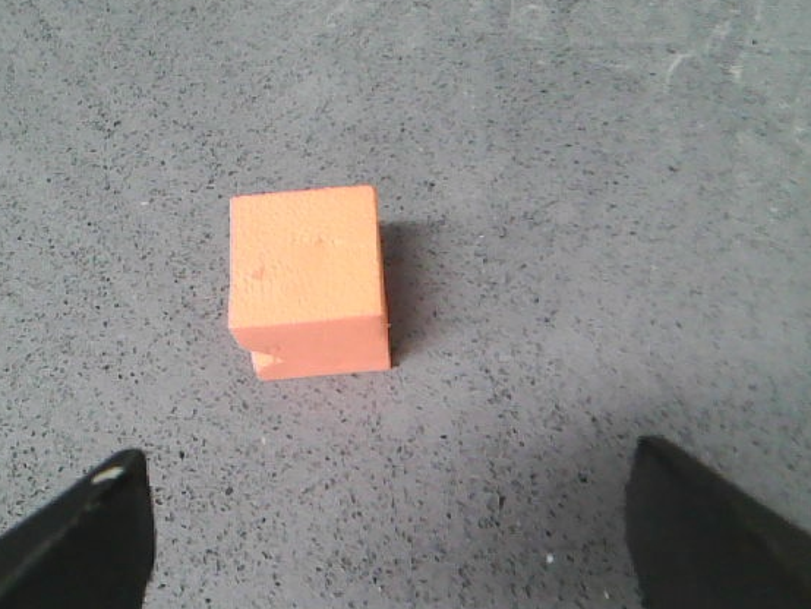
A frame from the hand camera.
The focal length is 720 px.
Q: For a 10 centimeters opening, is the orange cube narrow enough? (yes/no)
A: yes
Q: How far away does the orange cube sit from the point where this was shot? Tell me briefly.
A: Roughly 27.7 centimeters from the viewpoint.
